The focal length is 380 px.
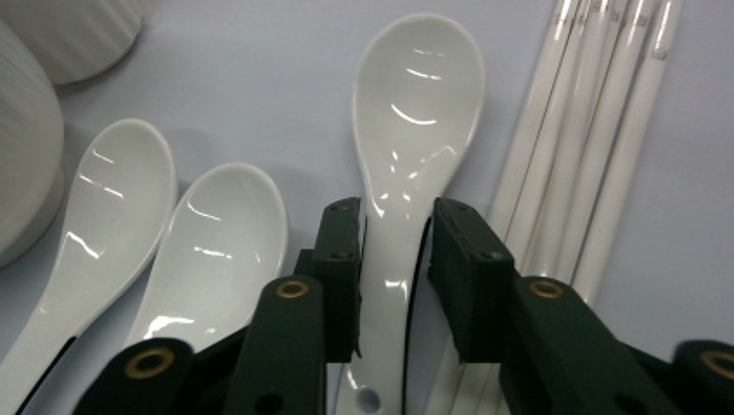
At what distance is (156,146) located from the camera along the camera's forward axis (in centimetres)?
12.1

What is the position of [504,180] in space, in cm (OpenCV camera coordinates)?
(4.4, -0.8, 11.8)

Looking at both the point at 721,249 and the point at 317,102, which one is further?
the point at 317,102

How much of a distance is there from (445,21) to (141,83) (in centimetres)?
13.7

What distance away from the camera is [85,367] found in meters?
0.117

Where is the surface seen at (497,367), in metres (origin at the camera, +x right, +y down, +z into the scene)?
(0.034, 0.041, 0.095)

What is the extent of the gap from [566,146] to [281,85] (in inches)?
4.29

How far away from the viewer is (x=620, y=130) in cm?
11.7

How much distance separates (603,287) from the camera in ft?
0.337

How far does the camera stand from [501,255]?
0.231 ft

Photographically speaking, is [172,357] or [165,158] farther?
[165,158]

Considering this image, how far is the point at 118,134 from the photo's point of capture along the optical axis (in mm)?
125

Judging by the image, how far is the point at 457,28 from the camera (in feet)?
0.389

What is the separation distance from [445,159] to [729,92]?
0.099m

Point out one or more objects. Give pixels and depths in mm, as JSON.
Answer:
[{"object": "white spoon", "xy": [416, 121], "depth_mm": 115}]

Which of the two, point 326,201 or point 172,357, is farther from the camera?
point 326,201

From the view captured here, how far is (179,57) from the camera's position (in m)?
0.173

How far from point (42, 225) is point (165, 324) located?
2.73 inches
